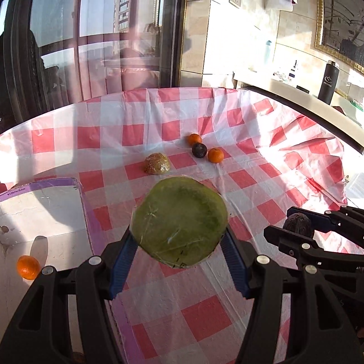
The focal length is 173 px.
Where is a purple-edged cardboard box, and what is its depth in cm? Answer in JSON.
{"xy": [40, 224], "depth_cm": 22.2}
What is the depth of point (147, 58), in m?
0.538
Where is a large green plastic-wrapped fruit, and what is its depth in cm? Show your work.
Pixel: (179, 221)
Edges: (146, 194), (214, 249)
Size in pixels = √((214 - 146)² + (249 - 194)²) = 87 px
Actual size ≈ 5.5 cm
Distance from the camera = focal length · actual size / size in pixels = 173 · 5.5 / 87 = 10.9 cm
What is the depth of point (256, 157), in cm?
48.3
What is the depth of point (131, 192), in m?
0.347
